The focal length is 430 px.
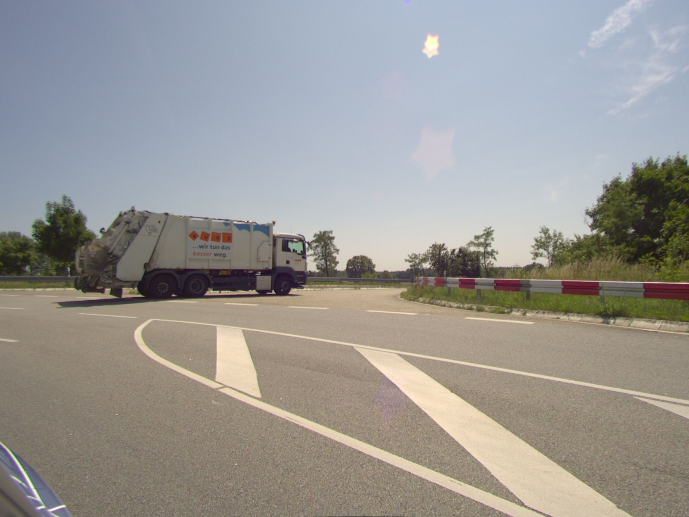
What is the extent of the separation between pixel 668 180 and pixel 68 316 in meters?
31.9

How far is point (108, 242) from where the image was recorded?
16813 millimetres

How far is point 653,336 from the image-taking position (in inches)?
268

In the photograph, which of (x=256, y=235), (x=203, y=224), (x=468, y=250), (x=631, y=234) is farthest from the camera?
(x=468, y=250)

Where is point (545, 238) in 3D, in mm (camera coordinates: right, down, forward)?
(32117, -3092, 67327)

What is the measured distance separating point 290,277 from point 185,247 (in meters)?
5.21

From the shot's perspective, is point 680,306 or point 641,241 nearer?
point 680,306

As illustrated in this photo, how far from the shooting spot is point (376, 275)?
53.9 metres

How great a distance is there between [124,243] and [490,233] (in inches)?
2254

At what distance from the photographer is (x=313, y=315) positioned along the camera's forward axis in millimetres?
11254

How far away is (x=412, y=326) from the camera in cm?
890

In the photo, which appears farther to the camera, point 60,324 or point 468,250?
point 468,250

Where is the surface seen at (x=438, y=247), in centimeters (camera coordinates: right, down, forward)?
(1271, -139, 5743)

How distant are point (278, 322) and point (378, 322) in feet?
7.49

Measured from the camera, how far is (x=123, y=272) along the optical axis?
56.0 feet

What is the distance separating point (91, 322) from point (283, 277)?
10.8m

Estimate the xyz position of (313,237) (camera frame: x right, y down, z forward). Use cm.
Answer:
(-376, -254, 5358)

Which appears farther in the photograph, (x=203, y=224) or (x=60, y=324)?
(x=203, y=224)

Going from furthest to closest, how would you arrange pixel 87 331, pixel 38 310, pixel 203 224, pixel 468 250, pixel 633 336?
pixel 468 250 → pixel 203 224 → pixel 38 310 → pixel 87 331 → pixel 633 336

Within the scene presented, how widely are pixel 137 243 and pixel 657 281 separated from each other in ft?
56.8

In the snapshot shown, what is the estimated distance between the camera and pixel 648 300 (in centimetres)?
906

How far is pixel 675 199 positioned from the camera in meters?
25.1

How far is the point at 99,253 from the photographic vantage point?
16.7m
